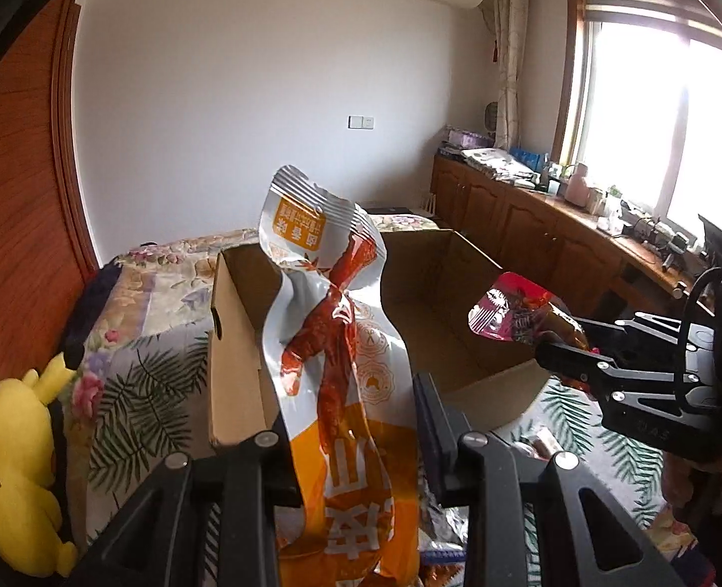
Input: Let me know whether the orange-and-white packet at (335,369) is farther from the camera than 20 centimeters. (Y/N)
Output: N
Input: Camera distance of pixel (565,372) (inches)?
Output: Approximately 6 inches
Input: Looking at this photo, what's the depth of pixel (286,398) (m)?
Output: Approximately 0.08 meters
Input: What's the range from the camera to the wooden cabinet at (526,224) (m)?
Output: Approximately 1.40 meters
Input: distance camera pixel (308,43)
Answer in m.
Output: Approximately 1.36 meters
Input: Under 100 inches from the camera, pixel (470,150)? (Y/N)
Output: Y
